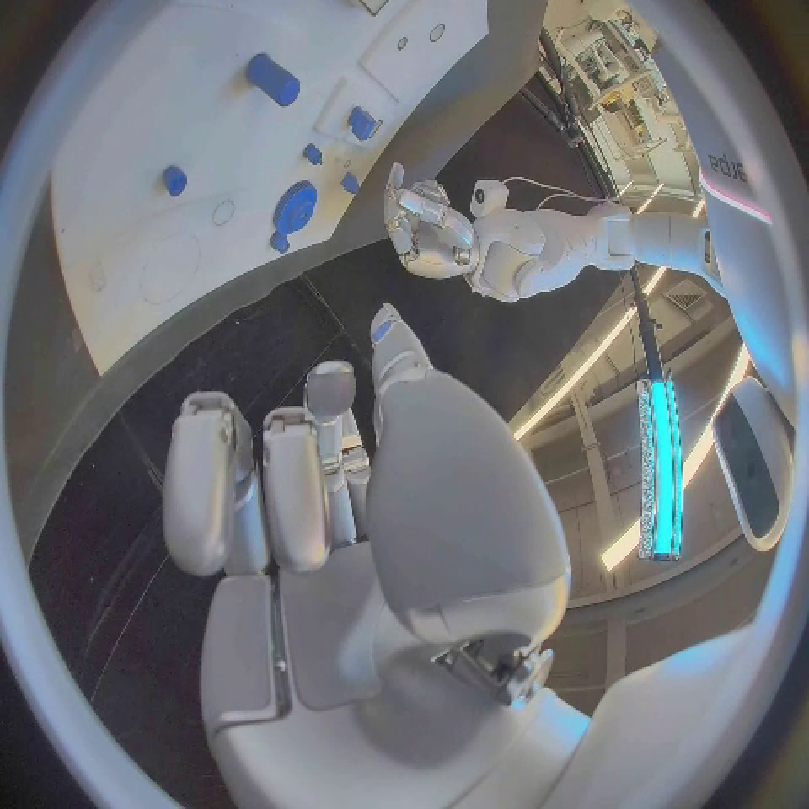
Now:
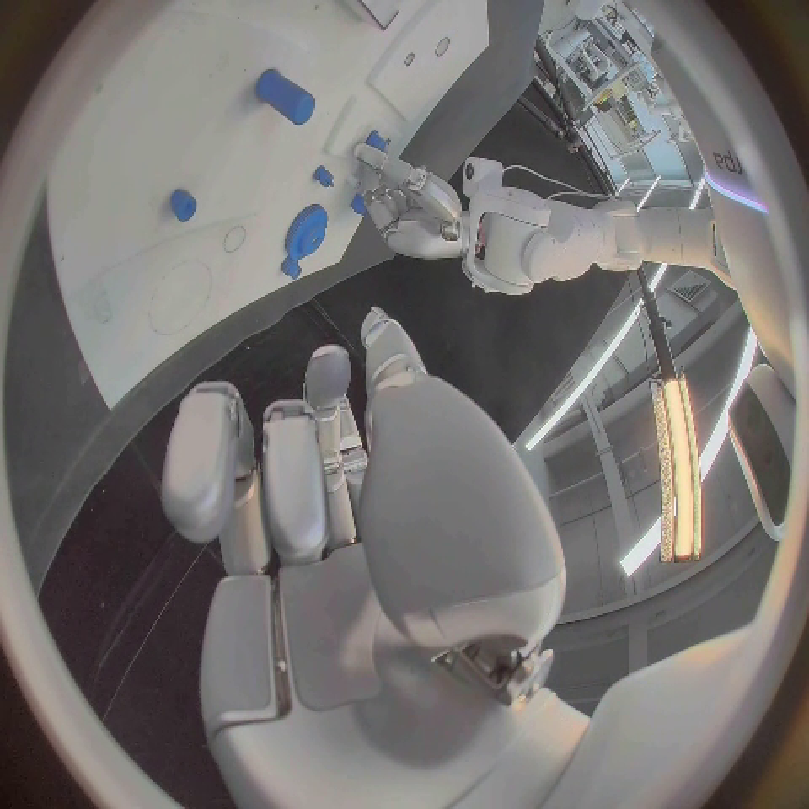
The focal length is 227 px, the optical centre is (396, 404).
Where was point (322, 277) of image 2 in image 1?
[312, 253]
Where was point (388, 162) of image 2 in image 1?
moved
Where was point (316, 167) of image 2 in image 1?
[305, 145]
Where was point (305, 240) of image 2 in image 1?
[294, 215]
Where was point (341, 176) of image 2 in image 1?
[331, 154]
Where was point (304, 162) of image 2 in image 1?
[293, 140]
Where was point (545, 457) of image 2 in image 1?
[531, 448]
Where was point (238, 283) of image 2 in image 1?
[226, 256]
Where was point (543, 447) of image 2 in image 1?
[530, 438]
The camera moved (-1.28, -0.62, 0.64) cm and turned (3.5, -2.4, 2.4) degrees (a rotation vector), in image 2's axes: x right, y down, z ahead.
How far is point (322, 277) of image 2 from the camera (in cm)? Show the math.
In image 1: (312, 253)
Lens distortion: too large to triangulate
Estimated depth: about 38.7 cm
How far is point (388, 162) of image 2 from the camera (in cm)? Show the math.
In image 1: it moved, so can't triangulate
Estimated depth: about 17.7 cm
